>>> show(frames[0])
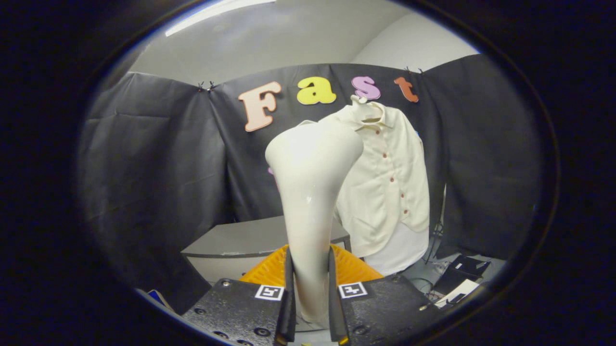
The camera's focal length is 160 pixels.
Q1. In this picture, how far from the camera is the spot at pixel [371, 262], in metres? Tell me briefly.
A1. It's 0.455 m away.

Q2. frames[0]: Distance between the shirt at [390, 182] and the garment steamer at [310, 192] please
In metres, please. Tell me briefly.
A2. It's about 0.460 m.

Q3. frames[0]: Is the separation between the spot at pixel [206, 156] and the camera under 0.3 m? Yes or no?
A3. no

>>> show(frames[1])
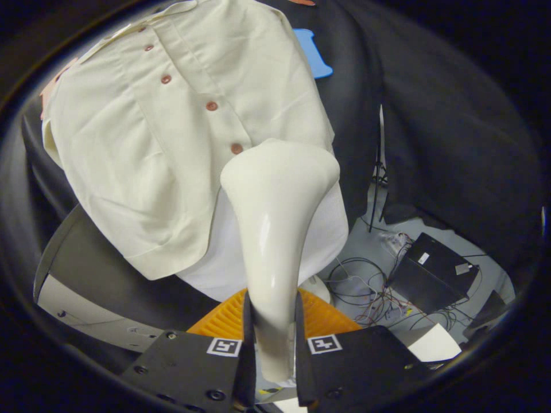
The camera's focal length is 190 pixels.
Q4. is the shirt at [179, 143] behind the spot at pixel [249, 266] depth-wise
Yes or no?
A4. yes

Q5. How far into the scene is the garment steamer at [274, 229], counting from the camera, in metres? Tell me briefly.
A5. It's about 0.119 m away.

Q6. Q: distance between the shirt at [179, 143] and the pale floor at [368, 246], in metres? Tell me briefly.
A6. About 1.228 m, straight-line.

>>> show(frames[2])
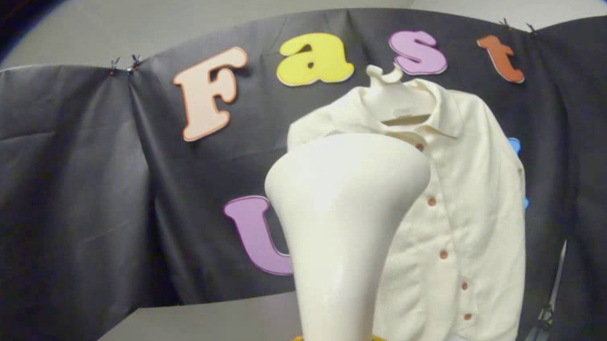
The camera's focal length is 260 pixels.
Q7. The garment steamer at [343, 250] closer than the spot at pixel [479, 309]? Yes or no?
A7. yes

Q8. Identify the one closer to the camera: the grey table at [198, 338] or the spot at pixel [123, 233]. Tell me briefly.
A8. It looks like the grey table at [198, 338] is nearer.

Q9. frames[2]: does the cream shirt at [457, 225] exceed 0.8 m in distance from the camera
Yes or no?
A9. no

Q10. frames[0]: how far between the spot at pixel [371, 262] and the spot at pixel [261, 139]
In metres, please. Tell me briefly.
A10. Around 0.819 m, point to point.

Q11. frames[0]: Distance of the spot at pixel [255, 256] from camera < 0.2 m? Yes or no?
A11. no

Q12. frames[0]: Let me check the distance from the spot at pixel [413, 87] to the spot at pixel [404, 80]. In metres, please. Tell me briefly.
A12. ~0.096 m

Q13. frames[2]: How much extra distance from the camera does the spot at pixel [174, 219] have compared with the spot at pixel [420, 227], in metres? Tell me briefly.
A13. Roughly 0.365 m farther from the camera.

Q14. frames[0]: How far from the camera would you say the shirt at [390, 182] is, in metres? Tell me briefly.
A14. The depth is 0.490 m.

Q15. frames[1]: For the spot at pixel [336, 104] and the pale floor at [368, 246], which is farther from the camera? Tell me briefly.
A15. The pale floor at [368, 246] is deeper.

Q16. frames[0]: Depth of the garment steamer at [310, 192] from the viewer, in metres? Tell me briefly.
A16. 0.116 m or so.

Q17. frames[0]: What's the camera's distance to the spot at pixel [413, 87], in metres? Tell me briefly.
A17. Its depth is about 0.854 m.

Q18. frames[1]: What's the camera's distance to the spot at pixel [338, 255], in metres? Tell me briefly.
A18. About 1.120 m.

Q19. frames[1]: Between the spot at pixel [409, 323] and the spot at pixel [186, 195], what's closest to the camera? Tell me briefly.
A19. The nearer one is the spot at pixel [186, 195].

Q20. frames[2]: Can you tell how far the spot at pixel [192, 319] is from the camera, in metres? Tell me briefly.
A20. About 0.443 m from the camera.

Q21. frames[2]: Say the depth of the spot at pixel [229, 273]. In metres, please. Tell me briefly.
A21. I'd estimate 0.753 m.

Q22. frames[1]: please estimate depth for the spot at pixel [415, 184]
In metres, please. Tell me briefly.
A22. The camera is 0.915 m from the spot at pixel [415, 184].

